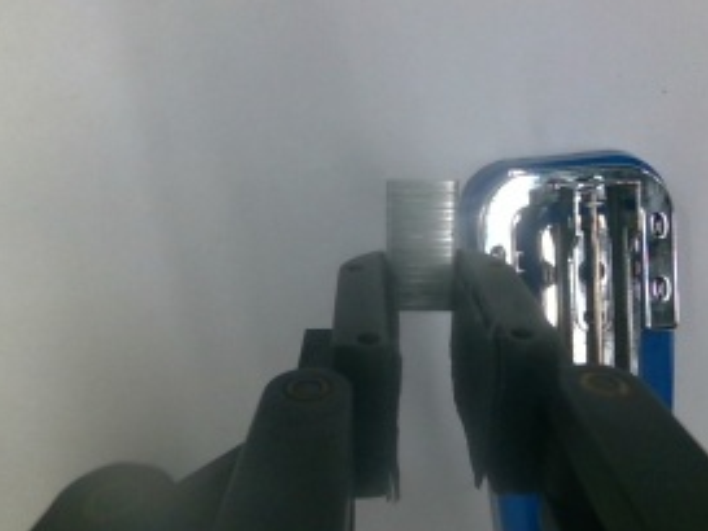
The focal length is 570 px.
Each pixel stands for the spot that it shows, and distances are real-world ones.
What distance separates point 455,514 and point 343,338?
0.420 ft

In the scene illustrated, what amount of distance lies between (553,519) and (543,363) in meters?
0.019

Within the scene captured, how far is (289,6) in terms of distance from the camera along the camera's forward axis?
6.55 inches

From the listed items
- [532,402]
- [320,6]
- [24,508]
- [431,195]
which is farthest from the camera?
[24,508]

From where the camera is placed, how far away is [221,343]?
18.0cm

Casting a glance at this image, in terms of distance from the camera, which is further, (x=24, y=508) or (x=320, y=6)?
(x=24, y=508)

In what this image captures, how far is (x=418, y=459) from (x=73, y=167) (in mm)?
142

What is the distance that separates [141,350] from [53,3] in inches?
4.34

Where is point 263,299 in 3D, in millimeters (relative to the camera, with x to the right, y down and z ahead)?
(-28, 11, 177)

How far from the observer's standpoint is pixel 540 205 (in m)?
0.149

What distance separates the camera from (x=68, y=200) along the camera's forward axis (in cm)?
17.9

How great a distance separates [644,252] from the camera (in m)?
0.147

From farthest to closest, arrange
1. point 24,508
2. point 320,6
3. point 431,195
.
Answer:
point 24,508 > point 320,6 > point 431,195

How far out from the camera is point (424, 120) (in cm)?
16.6

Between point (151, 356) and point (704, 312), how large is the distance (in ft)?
0.563

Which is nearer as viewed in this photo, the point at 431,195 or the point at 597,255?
the point at 431,195

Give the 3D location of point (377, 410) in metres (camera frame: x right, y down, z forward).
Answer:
(0.003, 0.019, 0.075)

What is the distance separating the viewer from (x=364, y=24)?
165 mm

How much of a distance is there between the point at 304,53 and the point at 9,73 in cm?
9.3

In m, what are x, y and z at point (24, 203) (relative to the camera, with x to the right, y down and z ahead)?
(-0.104, -0.020, 0.181)

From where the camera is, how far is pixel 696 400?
16.8 centimetres

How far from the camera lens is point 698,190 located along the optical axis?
0.529 feet

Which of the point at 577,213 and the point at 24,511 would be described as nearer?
the point at 577,213
